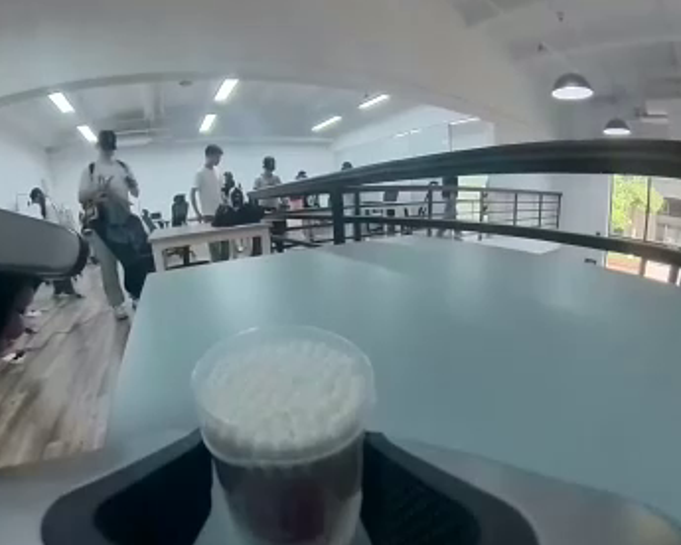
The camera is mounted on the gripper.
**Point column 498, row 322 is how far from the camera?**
0.32 m

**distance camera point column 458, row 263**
0.60 m

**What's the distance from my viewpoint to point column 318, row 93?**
5.36 m

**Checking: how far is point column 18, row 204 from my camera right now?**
3.26 m

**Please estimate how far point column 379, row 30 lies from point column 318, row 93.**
2.50 m

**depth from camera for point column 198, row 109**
4.96 m

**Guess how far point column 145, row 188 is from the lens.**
4.91 m

